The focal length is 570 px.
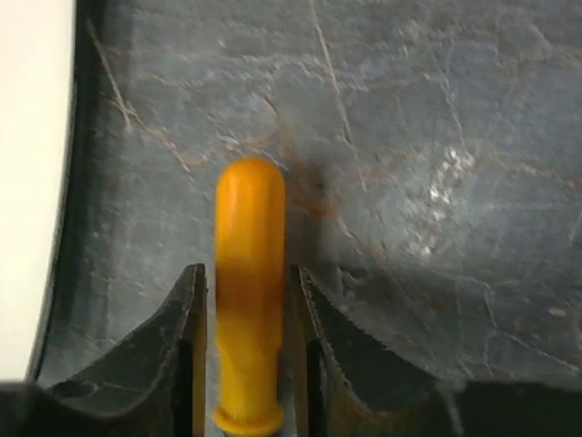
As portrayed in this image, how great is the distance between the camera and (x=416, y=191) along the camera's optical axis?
14.0 centimetres

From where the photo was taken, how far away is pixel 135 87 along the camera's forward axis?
0.618 ft

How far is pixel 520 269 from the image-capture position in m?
0.128

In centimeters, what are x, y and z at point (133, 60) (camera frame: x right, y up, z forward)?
(-5.3, 5.4, 18.8)

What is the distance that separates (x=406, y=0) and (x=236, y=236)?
0.071 meters

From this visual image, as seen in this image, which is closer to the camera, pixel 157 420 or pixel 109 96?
pixel 157 420

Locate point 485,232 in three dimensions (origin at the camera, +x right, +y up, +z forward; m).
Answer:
(0.044, -0.003, 0.132)

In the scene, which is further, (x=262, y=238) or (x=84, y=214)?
(x=84, y=214)

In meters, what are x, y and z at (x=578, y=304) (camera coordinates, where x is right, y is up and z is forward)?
(0.060, -0.018, 0.123)

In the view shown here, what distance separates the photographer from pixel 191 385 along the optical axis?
0.344 feet

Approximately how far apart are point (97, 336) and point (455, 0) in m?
0.161

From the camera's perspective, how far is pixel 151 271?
18.9cm

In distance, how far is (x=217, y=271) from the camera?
14.6cm

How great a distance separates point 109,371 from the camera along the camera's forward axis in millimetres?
84

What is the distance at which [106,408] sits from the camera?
0.220 feet

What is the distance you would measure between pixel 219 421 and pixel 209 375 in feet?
0.093

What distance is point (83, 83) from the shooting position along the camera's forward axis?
20.1cm

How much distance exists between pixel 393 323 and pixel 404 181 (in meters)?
0.036

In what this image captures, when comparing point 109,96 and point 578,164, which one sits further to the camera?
point 109,96

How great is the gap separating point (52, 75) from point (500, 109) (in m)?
0.141

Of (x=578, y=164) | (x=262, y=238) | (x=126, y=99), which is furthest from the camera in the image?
(x=126, y=99)

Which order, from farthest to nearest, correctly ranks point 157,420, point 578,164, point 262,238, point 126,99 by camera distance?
point 126,99 > point 262,238 > point 578,164 > point 157,420

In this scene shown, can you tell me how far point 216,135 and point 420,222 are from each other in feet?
0.222
